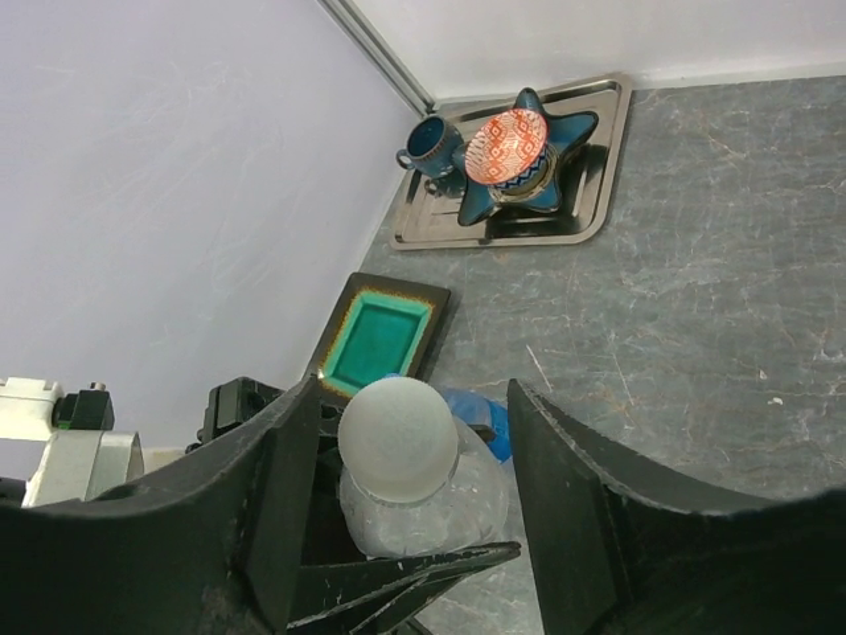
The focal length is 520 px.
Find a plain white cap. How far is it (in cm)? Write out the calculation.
Pixel: (398, 435)
Opposite edges: (398, 377), (398, 502)
Span in the image = 502 - 377 = 125 px
Actual span: about 3.5 cm
Distance = focal length * actual span / span in the image = 520 * 3.5 / 125 = 14.6 cm
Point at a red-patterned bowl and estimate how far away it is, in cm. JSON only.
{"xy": [506, 151], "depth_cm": 69.0}
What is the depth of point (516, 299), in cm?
65.2
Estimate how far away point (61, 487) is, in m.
0.146
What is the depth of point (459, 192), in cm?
78.6
